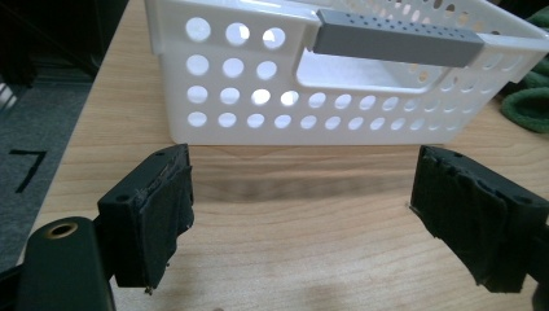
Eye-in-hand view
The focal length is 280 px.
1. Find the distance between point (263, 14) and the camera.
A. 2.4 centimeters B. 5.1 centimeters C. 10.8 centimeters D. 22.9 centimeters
C
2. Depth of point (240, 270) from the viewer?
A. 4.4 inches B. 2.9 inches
A
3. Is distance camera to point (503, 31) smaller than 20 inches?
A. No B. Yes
B
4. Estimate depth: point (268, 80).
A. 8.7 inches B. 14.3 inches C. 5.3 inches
C
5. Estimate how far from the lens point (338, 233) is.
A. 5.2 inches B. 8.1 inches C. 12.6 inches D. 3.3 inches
A
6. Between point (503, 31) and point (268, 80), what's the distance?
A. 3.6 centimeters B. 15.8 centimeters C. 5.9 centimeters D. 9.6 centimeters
B
